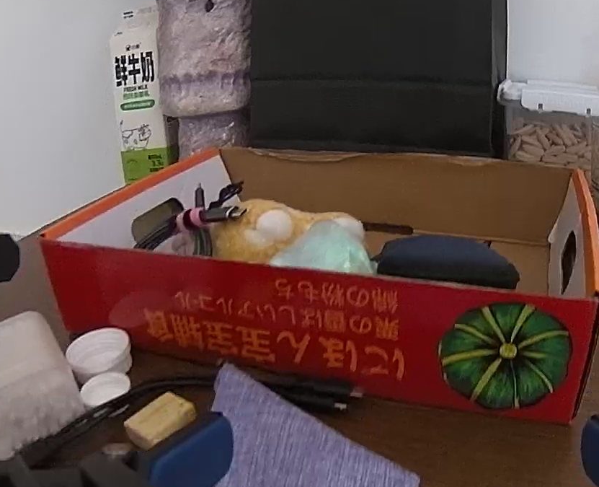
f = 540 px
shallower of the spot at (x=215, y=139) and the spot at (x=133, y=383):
The spot at (x=133, y=383)
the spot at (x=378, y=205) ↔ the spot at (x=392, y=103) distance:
0.106 m
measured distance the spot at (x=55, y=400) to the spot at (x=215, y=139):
0.412 m
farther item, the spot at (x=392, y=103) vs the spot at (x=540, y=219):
The spot at (x=392, y=103)
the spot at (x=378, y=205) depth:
0.456 m
